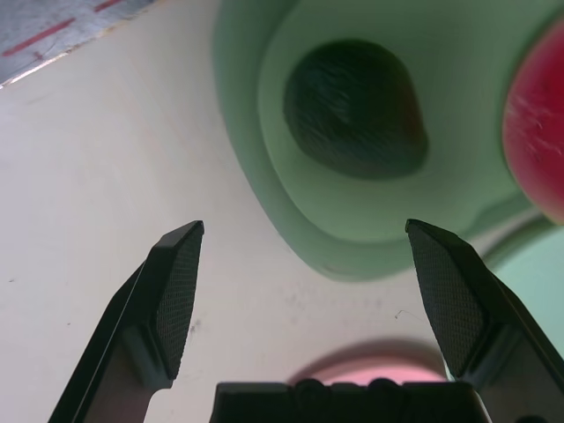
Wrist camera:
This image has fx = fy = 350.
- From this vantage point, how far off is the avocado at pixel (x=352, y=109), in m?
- 0.197 m.
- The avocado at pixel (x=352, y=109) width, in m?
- 0.075 m.
